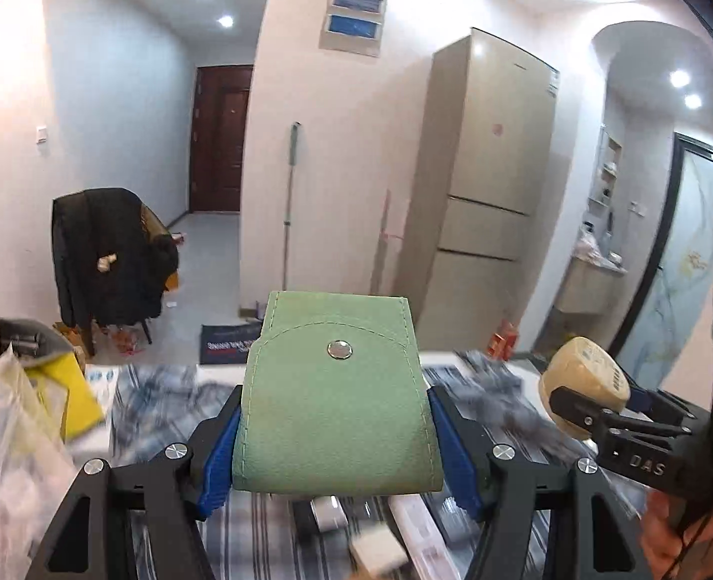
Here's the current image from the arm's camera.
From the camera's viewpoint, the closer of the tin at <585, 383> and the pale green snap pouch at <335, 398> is the pale green snap pouch.
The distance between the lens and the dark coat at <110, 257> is 101.5cm.
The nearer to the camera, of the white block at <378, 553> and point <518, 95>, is the white block at <378, 553>.
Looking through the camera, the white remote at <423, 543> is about 22.9cm away.
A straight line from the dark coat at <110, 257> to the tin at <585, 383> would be 150.0cm long.
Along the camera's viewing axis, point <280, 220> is 162.7cm out.
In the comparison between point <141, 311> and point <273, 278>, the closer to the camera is point <141, 311>.
